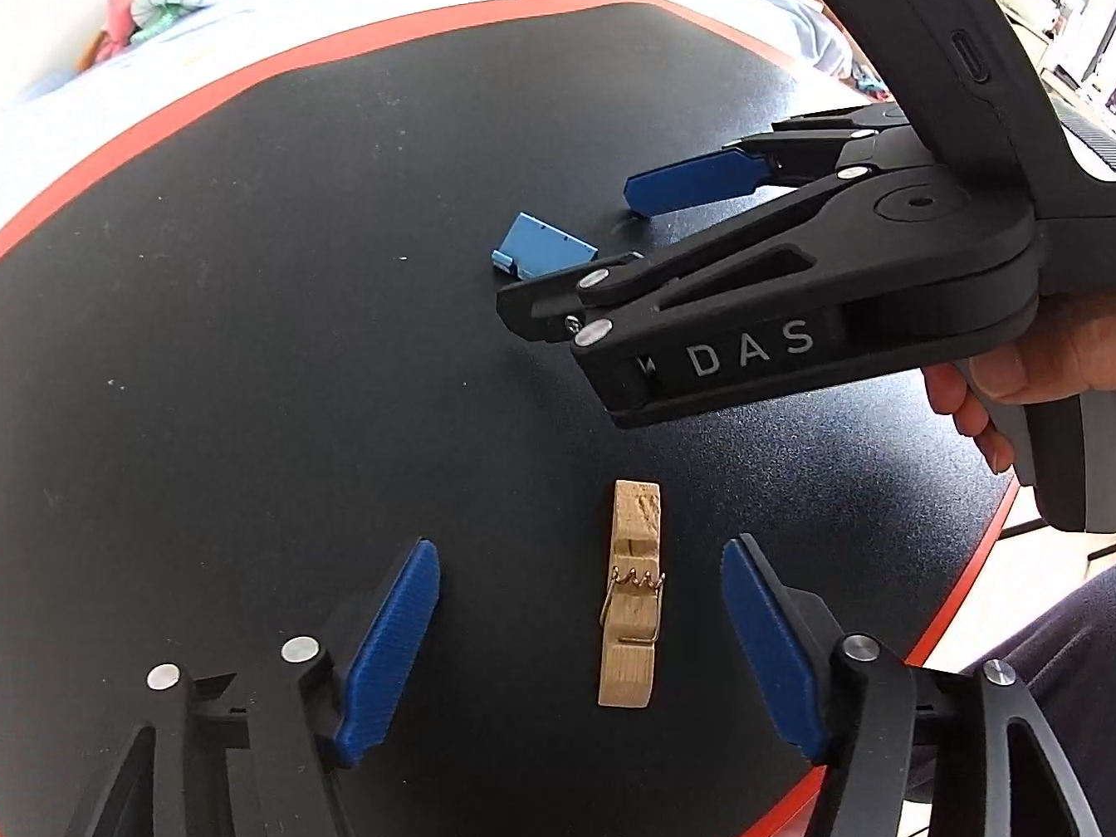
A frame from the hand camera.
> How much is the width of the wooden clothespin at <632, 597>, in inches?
0.5 inches wide.
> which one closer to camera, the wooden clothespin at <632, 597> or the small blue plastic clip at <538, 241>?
I'd say the wooden clothespin.
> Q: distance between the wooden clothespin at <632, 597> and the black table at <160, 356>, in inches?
Somewhere around 7.2 inches.
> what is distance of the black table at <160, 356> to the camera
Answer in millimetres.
I'd say 142 millimetres.
